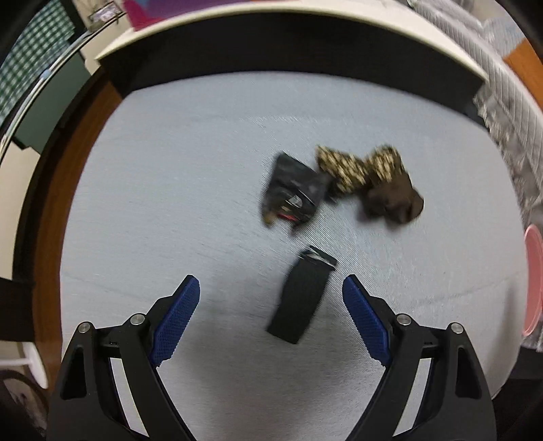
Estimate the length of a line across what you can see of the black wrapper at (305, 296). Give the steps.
Actual size ≈ 2.6 cm
Edge pixels: (282, 286), (320, 303)
Size in the image = √((320 - 282)² + (303 - 286)²) = 42 px
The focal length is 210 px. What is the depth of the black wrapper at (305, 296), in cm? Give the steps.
Depth = focal length · actual size / size in the image = 210 · 2.6 / 42 = 13.0 cm
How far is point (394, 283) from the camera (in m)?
0.146
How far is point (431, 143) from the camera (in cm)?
18.4
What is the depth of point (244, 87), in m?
0.212
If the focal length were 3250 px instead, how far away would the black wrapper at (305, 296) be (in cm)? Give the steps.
Depth = focal length · actual size / size in the image = 3250 · 2.6 / 42 = 201.2 cm
